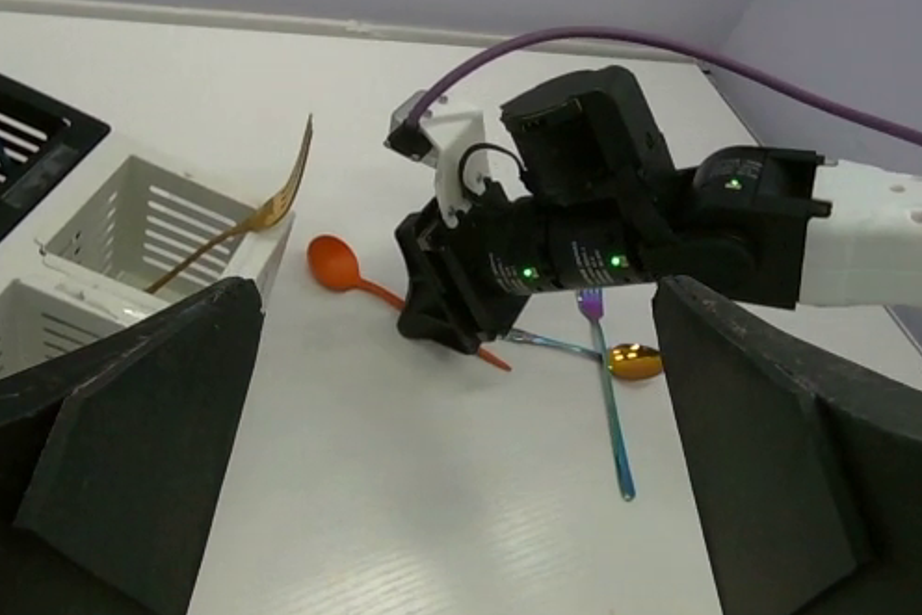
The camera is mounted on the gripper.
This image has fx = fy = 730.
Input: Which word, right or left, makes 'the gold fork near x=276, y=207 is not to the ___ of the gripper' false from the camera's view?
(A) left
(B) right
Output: (A) left
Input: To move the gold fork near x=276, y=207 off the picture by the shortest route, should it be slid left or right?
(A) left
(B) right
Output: (A) left
